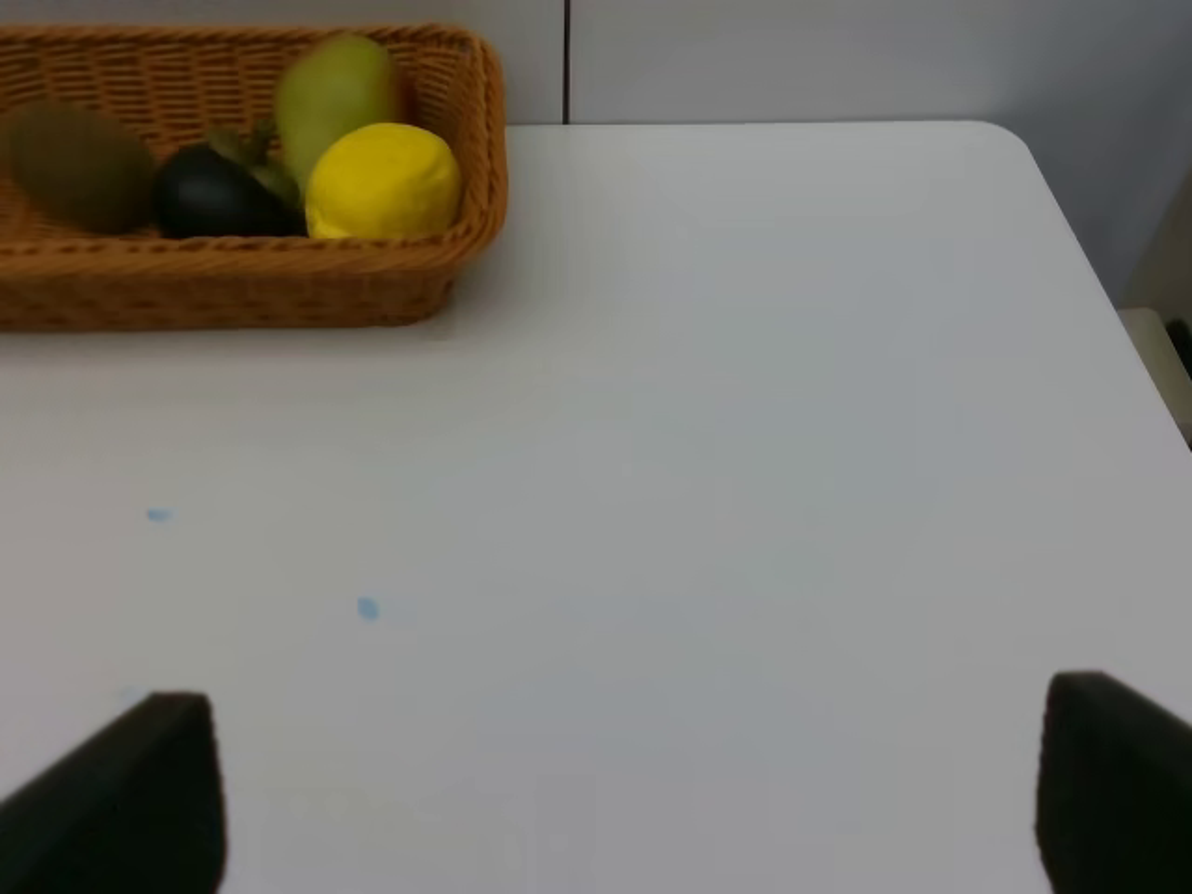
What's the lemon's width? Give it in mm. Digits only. 67
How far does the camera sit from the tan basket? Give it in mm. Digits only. 609
